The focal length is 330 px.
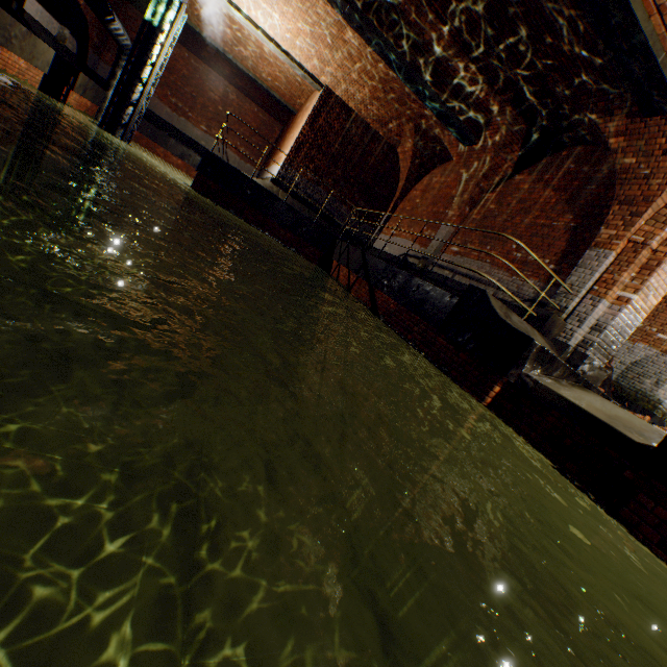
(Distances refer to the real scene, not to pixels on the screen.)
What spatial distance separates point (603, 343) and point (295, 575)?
657cm

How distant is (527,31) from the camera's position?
616 centimetres

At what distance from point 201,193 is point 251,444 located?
792 cm

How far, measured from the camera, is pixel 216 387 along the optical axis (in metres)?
8.77

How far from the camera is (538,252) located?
7746 mm

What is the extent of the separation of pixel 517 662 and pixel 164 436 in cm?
621

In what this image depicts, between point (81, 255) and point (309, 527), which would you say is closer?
point (309, 527)

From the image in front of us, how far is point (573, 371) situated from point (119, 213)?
2084 centimetres

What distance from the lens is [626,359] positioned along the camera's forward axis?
9.88 m

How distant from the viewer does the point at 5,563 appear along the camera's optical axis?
3719 mm

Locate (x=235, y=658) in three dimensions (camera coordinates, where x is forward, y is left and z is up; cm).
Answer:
(387, 114, -376)

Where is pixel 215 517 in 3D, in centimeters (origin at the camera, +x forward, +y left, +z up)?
(536, 190, -296)

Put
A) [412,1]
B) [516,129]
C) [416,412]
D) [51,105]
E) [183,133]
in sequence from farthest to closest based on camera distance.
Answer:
[183,133]
[51,105]
[516,129]
[412,1]
[416,412]

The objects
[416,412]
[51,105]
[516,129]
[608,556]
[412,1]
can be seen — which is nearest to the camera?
[608,556]

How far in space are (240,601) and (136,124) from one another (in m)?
13.8

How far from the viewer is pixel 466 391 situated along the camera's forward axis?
16.6 ft

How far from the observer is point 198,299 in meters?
11.6

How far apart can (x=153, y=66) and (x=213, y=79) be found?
1057 cm

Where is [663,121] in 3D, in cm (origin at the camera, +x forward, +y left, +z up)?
(561, -555, 357)

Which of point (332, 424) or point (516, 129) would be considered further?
point (516, 129)

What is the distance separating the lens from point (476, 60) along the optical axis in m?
7.48

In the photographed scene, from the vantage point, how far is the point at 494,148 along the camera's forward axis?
9.18 m

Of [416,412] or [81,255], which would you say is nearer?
[416,412]
